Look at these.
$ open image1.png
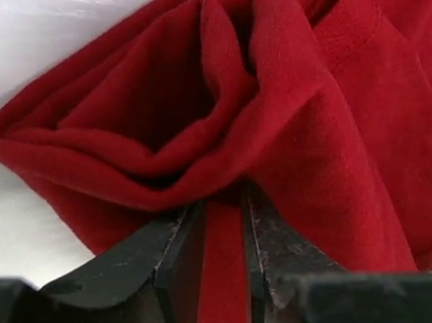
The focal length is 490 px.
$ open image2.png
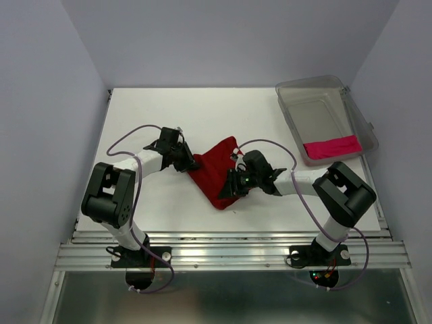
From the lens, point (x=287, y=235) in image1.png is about 9.9 cm away.
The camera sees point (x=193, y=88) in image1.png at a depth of 14.6 cm.
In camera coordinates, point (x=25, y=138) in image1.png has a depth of 13.1 cm.
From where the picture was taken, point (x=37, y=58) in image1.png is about 13.7 cm away.
